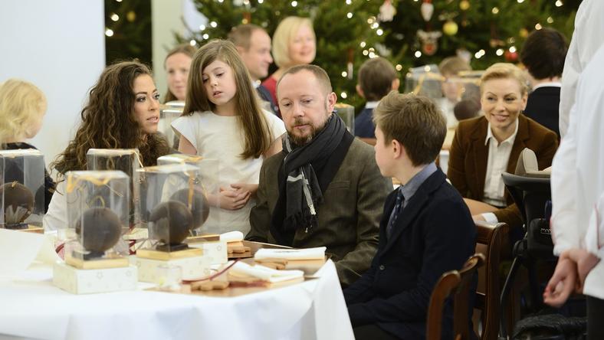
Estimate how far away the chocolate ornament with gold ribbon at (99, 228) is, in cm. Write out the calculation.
Edges: (98, 207), (98, 255)
Real span ≈ 14.0 cm
Span in the image = 255 - 207 = 48 px
Focal length ≈ 1400 px
Distance from the camera = focal length * real span / span in the image = 1400 * 14.0 / 48 = 408.3 cm
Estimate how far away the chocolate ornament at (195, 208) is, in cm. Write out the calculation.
Edges: (180, 189), (204, 223)
Real span ≈ 12.9 cm
Span in the image = sqrt((204 - 180)^2 + (223 - 189)^2) = 42 px
Distance from the camera = focal length * real span / span in the image = 1400 * 12.9 / 42 = 430.0 cm
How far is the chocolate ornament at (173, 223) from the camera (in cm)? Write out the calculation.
Edges: (170, 200), (171, 245)
Real span ≈ 13.5 cm
Span in the image = sqrt((171 - 170)^2 + (245 - 200)^2) = 45 px
Distance from the camera = focal length * real span / span in the image = 1400 * 13.5 / 45 = 420.0 cm
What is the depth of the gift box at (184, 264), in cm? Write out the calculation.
Edges: (137, 268), (209, 268)
Real span ≈ 21.9 cm
Span in the image = 209 - 137 = 72 px
Distance from the camera = focal length * real span / span in the image = 1400 * 21.9 / 72 = 425.8 cm
